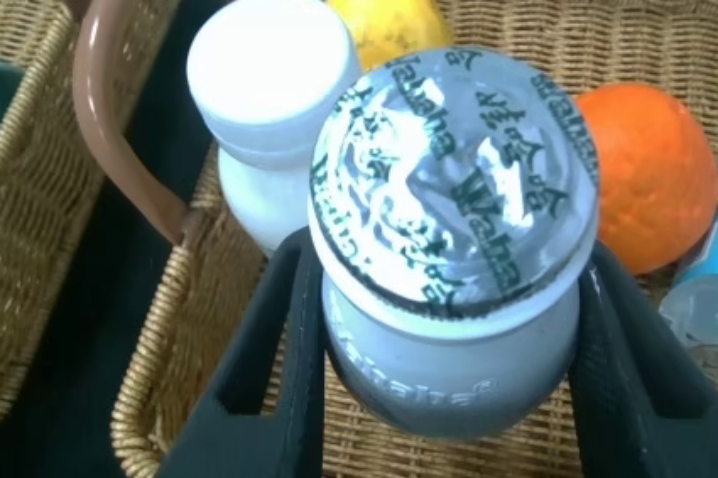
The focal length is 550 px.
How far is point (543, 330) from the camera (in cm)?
8.4
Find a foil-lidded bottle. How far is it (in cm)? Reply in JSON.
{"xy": [453, 249], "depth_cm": 6.6}
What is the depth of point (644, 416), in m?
0.075
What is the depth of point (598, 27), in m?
0.307
